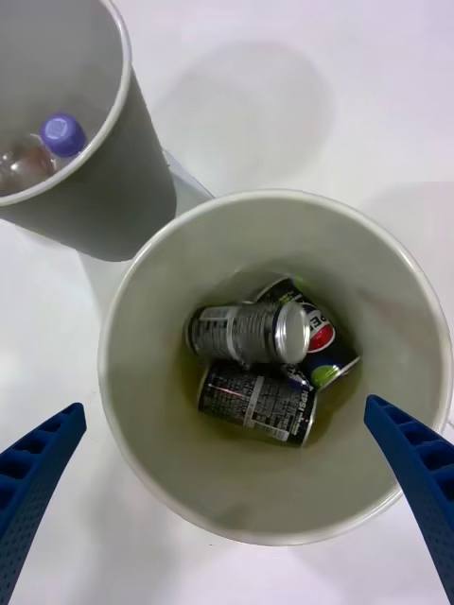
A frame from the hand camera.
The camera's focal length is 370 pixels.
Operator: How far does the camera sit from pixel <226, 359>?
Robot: Approx. 13.5 inches
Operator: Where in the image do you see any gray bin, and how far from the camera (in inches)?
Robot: <113, 189>, 12.2 inches
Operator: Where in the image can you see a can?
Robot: <251, 333>
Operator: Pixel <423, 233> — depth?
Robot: Approx. 17.2 inches
